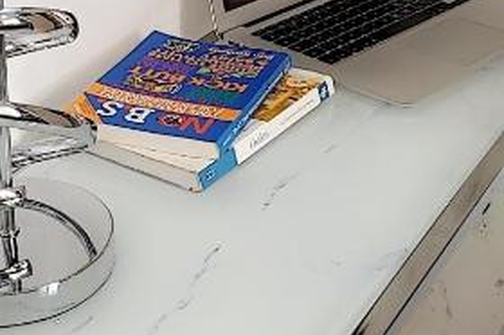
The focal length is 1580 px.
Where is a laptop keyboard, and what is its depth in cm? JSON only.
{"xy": [368, 17], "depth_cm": 162.7}
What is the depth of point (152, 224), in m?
1.27
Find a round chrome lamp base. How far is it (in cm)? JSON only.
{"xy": [35, 267], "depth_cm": 117.9}
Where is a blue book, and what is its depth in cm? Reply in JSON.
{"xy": [182, 94], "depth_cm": 140.4}
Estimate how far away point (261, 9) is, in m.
1.63
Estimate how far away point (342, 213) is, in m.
1.27
